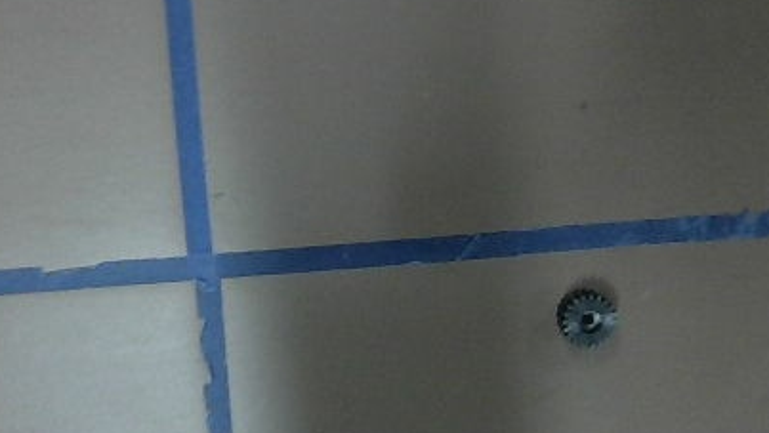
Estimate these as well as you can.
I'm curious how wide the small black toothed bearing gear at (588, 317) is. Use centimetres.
2.4
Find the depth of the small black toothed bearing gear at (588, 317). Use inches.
13.8
